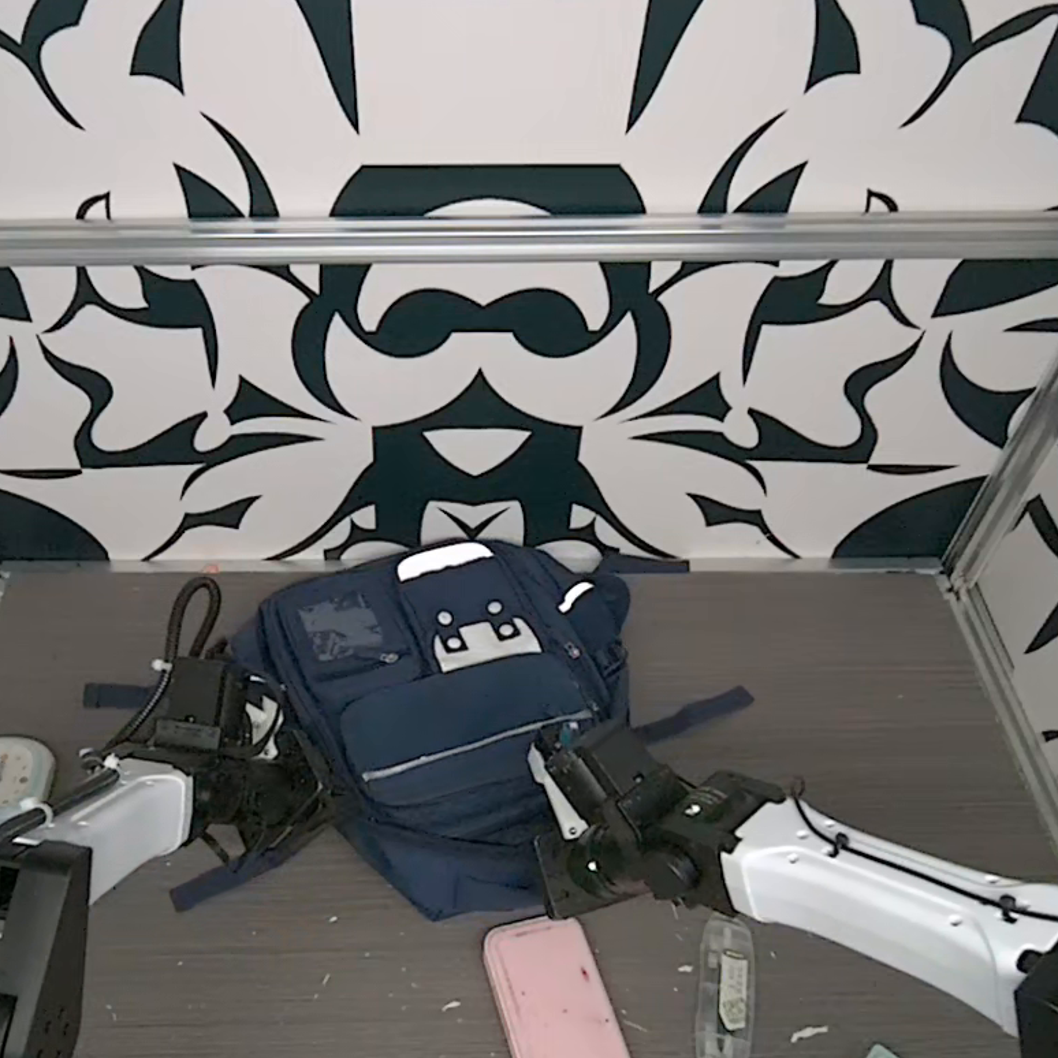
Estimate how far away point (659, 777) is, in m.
0.699
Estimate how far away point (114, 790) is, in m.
0.633
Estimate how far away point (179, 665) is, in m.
0.790
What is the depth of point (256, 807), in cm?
83.5
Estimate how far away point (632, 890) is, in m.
0.732
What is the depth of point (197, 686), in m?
0.786
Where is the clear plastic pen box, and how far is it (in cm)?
(725, 946), 92.8 cm
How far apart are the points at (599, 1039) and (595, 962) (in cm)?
6.8
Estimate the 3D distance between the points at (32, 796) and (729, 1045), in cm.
67.5
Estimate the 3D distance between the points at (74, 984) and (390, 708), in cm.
53.6
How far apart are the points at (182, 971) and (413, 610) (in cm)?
44.8
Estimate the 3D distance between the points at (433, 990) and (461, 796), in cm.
17.2
